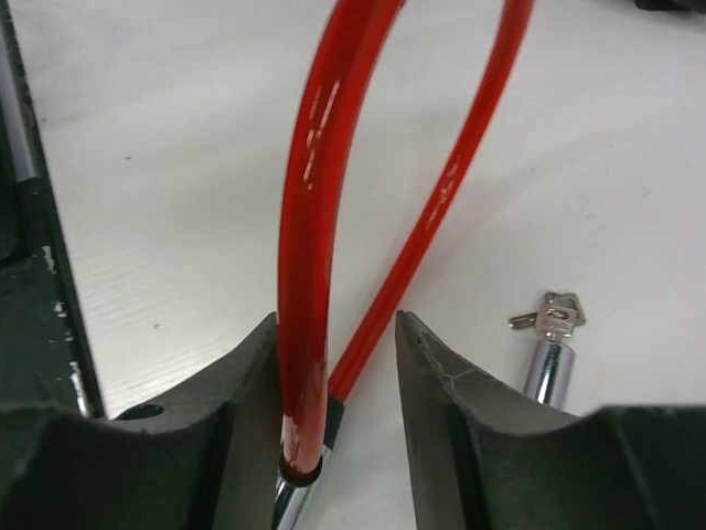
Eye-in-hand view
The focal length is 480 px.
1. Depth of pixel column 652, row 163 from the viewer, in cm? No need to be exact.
30
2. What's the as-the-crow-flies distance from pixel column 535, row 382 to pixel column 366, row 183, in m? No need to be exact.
0.14
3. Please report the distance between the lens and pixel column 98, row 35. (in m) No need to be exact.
0.32
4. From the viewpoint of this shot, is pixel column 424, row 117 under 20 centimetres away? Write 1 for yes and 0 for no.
0
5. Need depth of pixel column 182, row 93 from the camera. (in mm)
304
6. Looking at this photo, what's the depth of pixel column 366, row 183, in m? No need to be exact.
0.28
